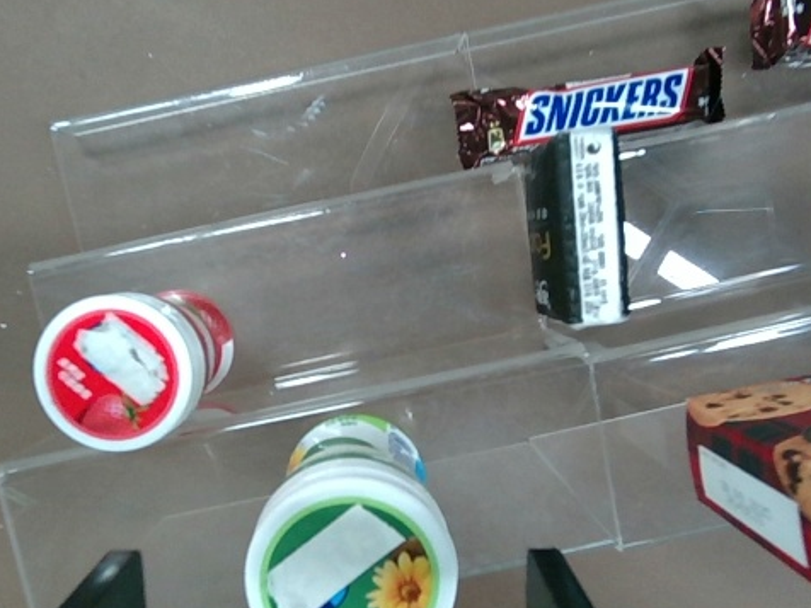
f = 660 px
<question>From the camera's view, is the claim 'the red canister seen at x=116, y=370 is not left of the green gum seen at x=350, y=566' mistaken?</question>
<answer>yes</answer>
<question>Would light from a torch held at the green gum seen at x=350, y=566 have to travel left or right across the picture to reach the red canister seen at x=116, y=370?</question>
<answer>left</answer>
